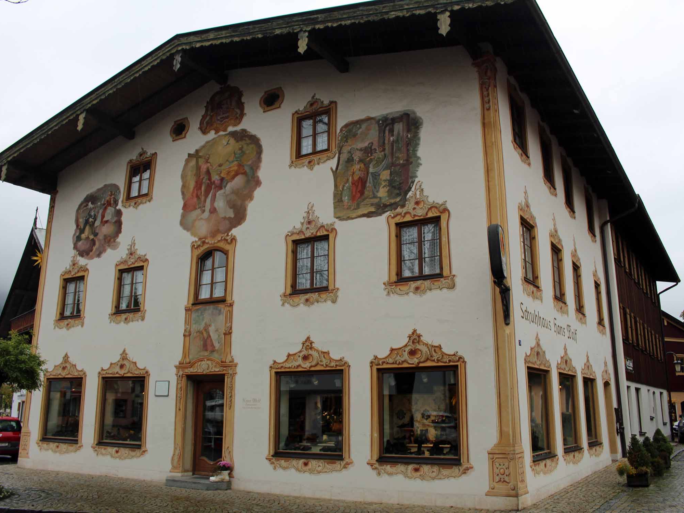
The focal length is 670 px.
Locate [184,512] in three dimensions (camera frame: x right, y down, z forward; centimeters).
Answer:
(-248, 402, 1046)

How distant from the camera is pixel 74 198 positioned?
60.6ft

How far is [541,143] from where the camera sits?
50.2ft

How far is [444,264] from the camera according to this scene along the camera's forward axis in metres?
11.7

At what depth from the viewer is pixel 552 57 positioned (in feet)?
41.4

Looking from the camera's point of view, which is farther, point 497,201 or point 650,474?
point 650,474

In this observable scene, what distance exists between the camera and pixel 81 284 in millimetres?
17413

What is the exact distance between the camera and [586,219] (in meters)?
18.8

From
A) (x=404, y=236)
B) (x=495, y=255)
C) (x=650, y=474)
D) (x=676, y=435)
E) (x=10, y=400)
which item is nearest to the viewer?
(x=495, y=255)

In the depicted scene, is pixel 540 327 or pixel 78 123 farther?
pixel 78 123

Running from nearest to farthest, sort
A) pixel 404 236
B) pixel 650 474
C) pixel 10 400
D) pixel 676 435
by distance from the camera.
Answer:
pixel 404 236 → pixel 650 474 → pixel 676 435 → pixel 10 400

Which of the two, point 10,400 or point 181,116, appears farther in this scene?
point 10,400

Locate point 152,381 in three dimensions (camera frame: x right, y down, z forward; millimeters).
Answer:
(-4214, 2774, 14837)

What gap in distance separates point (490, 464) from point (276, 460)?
4150mm

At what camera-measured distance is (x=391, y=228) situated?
1233 centimetres

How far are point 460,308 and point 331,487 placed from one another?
3895 mm

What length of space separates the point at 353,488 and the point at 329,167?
6.16 metres

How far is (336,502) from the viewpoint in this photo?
11.4 metres

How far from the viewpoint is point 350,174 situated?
43.3 ft

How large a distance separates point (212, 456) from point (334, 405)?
330cm

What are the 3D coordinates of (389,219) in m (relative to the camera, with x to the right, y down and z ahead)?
(0.88, -0.69, 12.40)

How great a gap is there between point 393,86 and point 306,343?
5.37 m

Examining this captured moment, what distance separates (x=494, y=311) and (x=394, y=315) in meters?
1.80
